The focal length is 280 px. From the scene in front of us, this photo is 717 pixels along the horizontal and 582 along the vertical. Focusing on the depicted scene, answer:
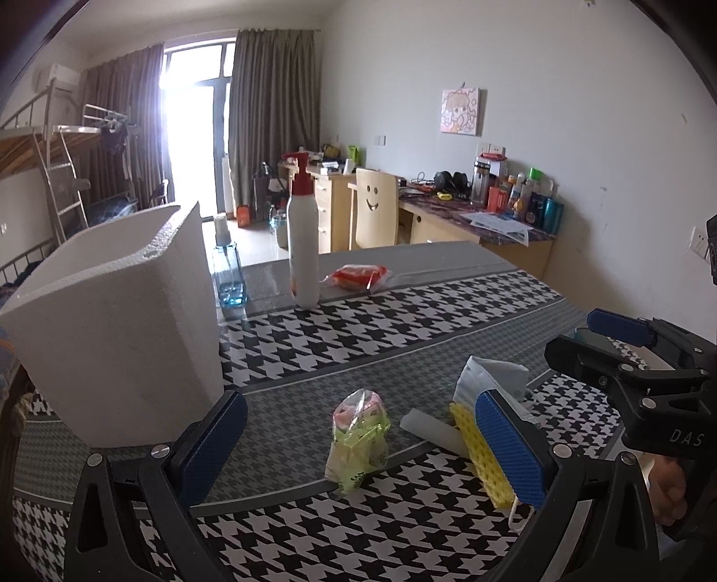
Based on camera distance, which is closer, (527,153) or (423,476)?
(423,476)

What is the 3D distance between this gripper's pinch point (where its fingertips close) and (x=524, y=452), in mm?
82

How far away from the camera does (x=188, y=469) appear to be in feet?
0.20

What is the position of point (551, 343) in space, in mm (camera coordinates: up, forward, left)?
(-16, 114, -96)

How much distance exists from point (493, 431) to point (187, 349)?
169 mm

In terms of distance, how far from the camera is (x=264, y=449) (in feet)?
0.63

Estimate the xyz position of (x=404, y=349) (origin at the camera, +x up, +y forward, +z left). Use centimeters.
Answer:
(-4.3, 30.4, -4.9)

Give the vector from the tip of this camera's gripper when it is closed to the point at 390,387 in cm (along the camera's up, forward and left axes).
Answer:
(-3.8, 12.8, -2.9)

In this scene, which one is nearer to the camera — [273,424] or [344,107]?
[273,424]

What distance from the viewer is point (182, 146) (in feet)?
8.14

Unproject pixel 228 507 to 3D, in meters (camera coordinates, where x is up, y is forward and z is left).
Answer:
(-0.142, 0.145, 0.095)

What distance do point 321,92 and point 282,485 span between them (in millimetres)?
3984

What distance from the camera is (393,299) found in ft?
1.29

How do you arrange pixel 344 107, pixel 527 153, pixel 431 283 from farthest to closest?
pixel 344 107 > pixel 527 153 > pixel 431 283

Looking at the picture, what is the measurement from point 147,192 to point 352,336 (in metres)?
3.61

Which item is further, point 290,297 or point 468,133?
point 468,133

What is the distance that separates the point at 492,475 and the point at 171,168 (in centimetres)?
397.2

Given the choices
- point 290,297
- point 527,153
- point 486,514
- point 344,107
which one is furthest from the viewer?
point 344,107

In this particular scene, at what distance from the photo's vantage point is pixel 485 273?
49.5 cm

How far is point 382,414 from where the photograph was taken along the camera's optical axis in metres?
0.20

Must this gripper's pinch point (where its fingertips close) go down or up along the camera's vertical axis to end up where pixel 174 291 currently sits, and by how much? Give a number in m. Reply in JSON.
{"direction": "up", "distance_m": 0.046}

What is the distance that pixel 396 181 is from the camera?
97.6 cm

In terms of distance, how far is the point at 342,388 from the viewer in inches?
10.00

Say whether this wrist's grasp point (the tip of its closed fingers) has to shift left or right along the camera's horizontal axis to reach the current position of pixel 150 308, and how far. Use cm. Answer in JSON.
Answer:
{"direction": "left", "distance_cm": 11.5}

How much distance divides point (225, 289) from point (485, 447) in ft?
1.14

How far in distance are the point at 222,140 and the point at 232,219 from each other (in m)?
1.11

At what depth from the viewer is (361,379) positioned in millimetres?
266
